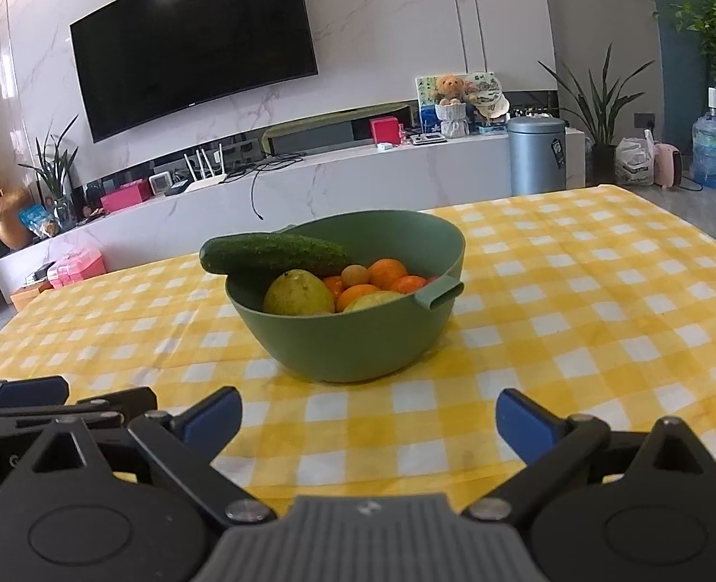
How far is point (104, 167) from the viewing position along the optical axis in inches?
74.88

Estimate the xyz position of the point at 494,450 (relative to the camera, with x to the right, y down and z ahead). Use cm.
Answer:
(8.4, 9.8, 23.1)

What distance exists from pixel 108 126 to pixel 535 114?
6.912ft

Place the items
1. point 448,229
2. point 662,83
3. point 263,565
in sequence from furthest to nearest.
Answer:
point 662,83 > point 448,229 > point 263,565

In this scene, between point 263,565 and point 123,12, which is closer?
point 263,565

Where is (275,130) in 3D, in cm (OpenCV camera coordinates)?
(-40.4, -78.4, 188.4)

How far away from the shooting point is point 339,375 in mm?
294

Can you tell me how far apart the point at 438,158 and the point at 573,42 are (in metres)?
1.05

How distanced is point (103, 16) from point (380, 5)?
1.38 m

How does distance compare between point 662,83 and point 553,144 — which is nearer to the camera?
point 553,144

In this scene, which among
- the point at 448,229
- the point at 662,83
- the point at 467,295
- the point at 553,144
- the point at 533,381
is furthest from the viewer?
the point at 662,83

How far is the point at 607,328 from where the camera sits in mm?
302

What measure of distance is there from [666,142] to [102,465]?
108.24 inches

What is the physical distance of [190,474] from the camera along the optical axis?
2.61 inches

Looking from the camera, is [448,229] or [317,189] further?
[317,189]

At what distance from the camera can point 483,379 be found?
0.945ft

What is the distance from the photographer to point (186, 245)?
1.85 meters

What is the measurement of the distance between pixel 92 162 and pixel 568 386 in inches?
95.78

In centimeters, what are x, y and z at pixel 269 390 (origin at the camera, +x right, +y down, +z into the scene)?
(-7.2, 8.0, 32.2)

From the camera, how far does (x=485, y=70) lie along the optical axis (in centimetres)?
173.9

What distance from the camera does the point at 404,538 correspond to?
0.05 metres

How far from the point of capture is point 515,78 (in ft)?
5.74

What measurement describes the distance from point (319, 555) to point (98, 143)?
2419 millimetres
